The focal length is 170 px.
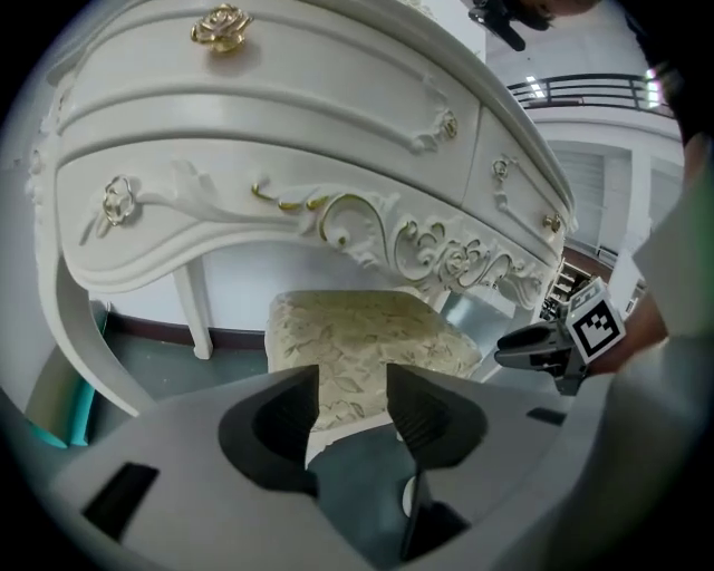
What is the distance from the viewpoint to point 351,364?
0.560 ft

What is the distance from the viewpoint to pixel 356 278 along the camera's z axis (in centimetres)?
62.1

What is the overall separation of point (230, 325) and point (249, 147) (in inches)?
26.93

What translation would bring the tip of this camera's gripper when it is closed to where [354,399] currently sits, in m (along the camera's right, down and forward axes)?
(-0.009, 0.049, 0.025)

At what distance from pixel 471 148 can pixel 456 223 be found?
0.074m

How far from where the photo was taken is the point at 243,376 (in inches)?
20.05

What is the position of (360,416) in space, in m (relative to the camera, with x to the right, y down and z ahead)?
(0.005, 0.118, 0.129)

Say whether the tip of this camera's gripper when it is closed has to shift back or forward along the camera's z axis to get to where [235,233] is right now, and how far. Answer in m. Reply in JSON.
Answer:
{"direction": "back", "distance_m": 0.027}

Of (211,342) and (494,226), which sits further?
(211,342)

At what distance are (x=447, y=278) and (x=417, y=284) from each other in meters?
0.034

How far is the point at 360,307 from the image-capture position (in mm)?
286

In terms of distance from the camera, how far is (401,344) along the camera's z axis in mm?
215

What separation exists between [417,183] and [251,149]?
10.9 centimetres

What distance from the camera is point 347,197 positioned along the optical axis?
9.2 centimetres

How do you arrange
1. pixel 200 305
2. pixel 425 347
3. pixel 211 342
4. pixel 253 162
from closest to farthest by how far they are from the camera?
pixel 253 162
pixel 425 347
pixel 200 305
pixel 211 342

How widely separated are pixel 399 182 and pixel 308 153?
6.3 cm

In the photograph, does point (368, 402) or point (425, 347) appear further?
point (425, 347)

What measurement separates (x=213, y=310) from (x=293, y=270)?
343 millimetres

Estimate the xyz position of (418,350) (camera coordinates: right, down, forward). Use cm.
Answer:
(8.6, 8.7, 21.0)

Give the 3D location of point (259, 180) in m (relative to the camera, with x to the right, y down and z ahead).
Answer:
(-0.050, -0.056, 0.073)

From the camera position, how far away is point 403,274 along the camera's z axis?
0.134m

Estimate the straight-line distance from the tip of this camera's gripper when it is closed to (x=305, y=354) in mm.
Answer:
91

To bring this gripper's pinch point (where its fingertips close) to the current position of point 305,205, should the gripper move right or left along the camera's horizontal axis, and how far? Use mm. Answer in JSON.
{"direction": "left", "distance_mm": 36}

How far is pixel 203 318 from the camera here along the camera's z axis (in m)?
0.467

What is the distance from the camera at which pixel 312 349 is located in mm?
180

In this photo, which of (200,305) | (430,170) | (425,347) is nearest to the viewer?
(430,170)

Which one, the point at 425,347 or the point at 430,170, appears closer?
the point at 430,170
